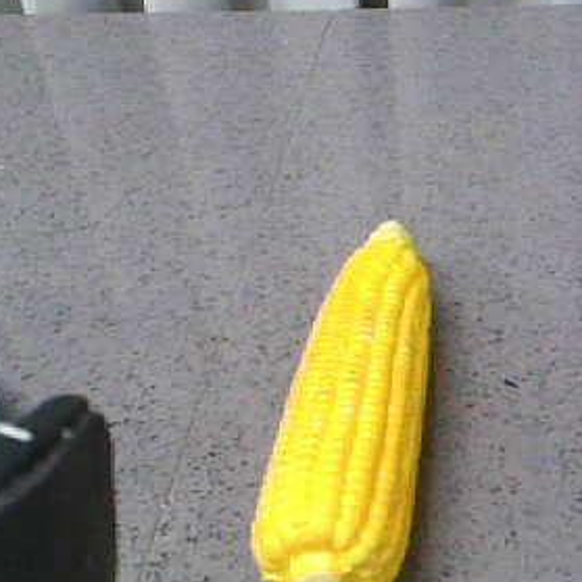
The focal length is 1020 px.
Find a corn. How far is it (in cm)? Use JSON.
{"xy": [330, 526], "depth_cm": 30.4}
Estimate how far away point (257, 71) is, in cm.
64.4
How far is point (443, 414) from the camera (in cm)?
39.9
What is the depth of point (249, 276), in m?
0.476
